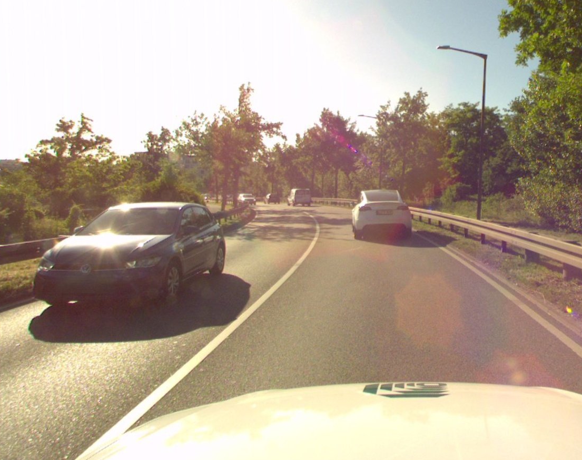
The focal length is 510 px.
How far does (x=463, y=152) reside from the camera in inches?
2027

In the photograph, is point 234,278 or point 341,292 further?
point 234,278

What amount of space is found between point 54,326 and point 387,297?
4.10m

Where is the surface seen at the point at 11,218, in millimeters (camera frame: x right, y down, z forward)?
(-8005, -420, 17372)

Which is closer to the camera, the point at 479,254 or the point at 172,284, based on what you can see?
the point at 172,284

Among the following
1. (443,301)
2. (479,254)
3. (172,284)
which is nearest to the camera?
(443,301)

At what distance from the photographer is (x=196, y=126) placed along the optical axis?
95.6 ft

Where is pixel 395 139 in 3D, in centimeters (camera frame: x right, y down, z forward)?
(632, -532, 2959)

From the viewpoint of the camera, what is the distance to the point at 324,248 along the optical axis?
14273 mm

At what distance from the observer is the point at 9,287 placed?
354 inches

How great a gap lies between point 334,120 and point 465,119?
14411 mm

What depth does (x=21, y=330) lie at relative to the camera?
6687 millimetres

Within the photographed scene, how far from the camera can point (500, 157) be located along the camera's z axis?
167 ft

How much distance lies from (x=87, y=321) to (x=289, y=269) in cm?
427

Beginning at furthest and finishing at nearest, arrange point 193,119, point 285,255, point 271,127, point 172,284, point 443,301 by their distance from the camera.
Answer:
point 271,127 → point 193,119 → point 285,255 → point 172,284 → point 443,301

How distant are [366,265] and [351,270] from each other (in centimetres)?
48

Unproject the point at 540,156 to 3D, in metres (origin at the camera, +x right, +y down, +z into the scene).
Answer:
(9.61, -2.75, 18.07)

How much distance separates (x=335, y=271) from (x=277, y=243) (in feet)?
21.3

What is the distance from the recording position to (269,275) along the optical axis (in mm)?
9947

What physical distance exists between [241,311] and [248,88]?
3712cm

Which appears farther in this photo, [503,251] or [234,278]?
[503,251]

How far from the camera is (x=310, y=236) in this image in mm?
18441

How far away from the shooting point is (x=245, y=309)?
7026 millimetres
